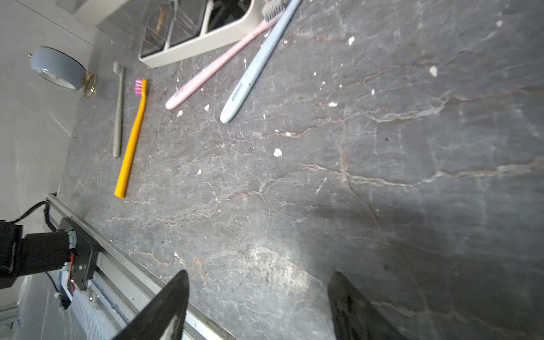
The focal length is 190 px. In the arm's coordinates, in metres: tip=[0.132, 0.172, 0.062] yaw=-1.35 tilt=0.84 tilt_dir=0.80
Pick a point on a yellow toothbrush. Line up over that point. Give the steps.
Yellow toothbrush: pixel (132, 138)
Spot straight below the gripper: (302, 258)
Offset right in the picture ≈ -0.265 m
Offset up in the picture ≈ 0.136 m
Picture right, in the arm's axes = (cos(yaw), sin(yaw)) = (cos(-1.35), sin(-1.35)) = (0.219, -0.976)
Picture up, in the arm's axes = (-sin(yaw), cos(yaw)) = (0.976, 0.219)
Move = offset right × picture right + offset up × picture up = -0.265 × (0.219, -0.976) + 0.136 × (0.976, 0.219) = (0.075, 0.288) m
New position = tip + move = (0.132, 0.172) + (0.075, 0.288) = (0.207, 0.460) m
Distance to move = √(0.075² + 0.288²) = 0.298 m
Lined up to begin with (within 0.02 m)? 0.298 ≥ 0.02, so no
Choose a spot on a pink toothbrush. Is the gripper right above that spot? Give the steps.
Pink toothbrush: pixel (217, 63)
Spot straight below the gripper: (302, 258)
Offset right in the picture ≈ -0.088 m
Offset up in the picture ≈ 0.186 m
Picture right, in the arm's axes = (cos(yaw), sin(yaw)) = (cos(-1.35), sin(-1.35)) = (0.219, -0.976)
Picture up, in the arm's axes = (-sin(yaw), cos(yaw)) = (0.976, 0.219)
Move = offset right × picture right + offset up × picture up = -0.088 × (0.219, -0.976) + 0.186 × (0.976, 0.219) = (0.162, 0.127) m
New position = tip + move = (0.132, 0.172) + (0.162, 0.127) = (0.294, 0.299) m
Distance to move = √(0.162² + 0.127²) = 0.206 m
Lined up (within 0.02 m)? 0.206 ≥ 0.02, so no
